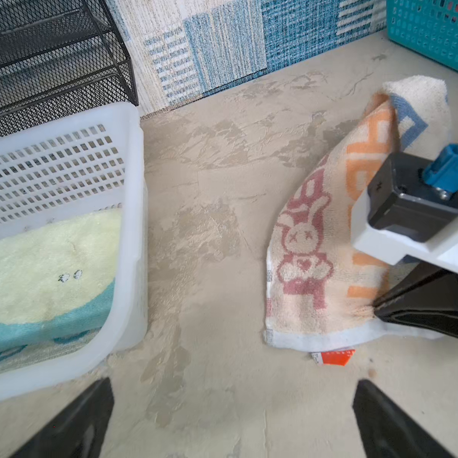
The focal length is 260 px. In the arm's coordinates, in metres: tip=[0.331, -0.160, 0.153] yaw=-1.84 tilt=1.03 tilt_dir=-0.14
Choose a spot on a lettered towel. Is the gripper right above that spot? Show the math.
Lettered towel: pixel (313, 254)
Going straight down, the gripper lands at: (265, 380)
Error right in the picture: about 0.053 m
Error up in the picture: about 0.093 m
Picture right, in the arm's axes = (cos(yaw), sin(yaw)) = (cos(-1.84), sin(-1.84)) = (-0.266, -0.964)
Picture up, in the arm's axes = (-sin(yaw), cos(yaw)) = (0.964, -0.266)
Move = error right * picture right + error up * picture up = 0.053 * (-0.266, -0.964) + 0.093 * (0.964, -0.266) = (0.076, -0.076) m
New position = tip + move = (0.331, -0.160) + (0.076, -0.076) = (0.407, -0.236) m
Distance to move = sqrt(0.076^2 + (-0.076)^2) = 0.107 m
Lined up (within 0.02 m)? 0.107 >= 0.02, so no
